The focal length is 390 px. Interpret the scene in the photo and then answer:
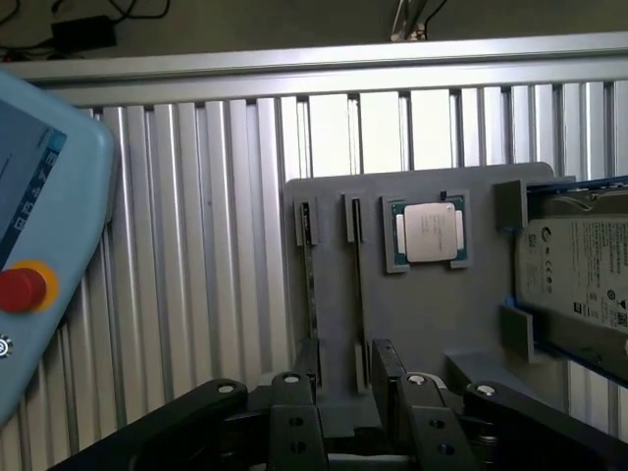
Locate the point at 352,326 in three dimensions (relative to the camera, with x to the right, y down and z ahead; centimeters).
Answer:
(3.1, 6.7, 30.0)

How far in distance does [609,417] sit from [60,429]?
446 millimetres

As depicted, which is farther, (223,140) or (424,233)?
(223,140)

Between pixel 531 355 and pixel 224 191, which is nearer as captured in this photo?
pixel 531 355

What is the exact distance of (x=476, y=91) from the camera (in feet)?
0.988

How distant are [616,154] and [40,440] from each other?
516 mm

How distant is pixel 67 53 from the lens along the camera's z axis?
1.137m

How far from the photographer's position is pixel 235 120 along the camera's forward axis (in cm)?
30.2

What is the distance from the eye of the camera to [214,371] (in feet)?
1.011

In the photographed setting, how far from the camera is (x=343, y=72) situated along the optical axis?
0.304 m

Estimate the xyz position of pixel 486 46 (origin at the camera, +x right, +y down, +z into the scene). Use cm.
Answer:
(13.5, -15.1, 29.8)

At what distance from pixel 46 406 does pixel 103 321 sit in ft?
0.279

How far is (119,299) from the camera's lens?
0.307 m

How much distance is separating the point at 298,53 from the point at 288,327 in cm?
21.4

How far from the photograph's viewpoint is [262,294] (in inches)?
12.11

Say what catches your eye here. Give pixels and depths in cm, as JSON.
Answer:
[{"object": "ram", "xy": [311, 288], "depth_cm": 29.5}, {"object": "processor chip", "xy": [429, 232], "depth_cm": 28.3}, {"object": "hard drive", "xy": [578, 274], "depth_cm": 22.3}, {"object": "grey holder tray", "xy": [423, 325], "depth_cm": 29.9}, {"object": "teach pendant", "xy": [38, 215], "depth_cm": 26.8}]

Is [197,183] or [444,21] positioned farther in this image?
[444,21]

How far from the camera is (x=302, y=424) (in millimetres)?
84
